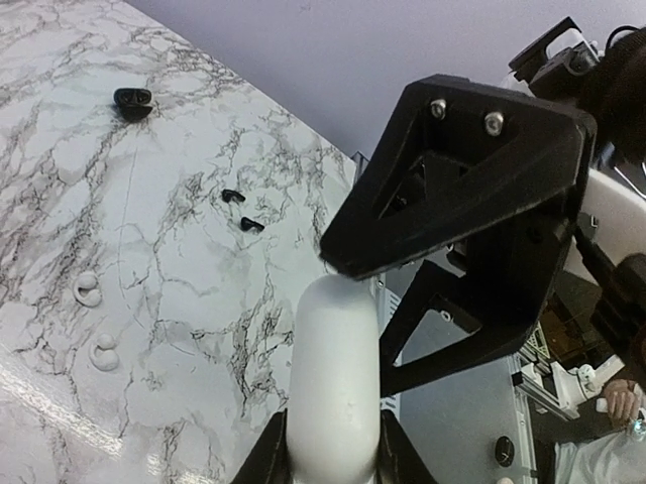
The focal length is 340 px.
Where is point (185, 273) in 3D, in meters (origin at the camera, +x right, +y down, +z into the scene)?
(-0.135, 0.023, 0.300)

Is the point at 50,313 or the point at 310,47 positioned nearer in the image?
the point at 50,313

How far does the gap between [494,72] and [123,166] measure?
64.4 centimetres

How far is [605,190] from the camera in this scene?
9.9 centimetres

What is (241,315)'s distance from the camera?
0.317 metres

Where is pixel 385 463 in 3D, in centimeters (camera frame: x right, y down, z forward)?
(1.3, 5.2, 7.1)

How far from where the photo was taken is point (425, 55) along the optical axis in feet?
1.833

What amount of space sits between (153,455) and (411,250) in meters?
0.239

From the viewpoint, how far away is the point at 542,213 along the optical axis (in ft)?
0.332

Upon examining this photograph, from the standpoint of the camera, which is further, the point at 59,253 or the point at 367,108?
the point at 367,108

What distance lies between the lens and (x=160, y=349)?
247mm

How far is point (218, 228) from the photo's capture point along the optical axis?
1.169 ft

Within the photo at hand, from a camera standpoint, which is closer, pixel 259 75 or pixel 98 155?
pixel 98 155

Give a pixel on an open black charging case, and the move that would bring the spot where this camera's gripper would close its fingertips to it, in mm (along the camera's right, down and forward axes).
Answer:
[134, 101], offset (-237, -232, 248)

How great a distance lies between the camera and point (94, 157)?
29.0 cm

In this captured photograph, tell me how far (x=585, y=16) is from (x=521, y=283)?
697mm

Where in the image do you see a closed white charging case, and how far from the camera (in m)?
[333, 374], 0.079 m

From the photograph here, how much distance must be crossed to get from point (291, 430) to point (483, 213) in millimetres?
72

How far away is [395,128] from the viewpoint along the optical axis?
0.106 meters
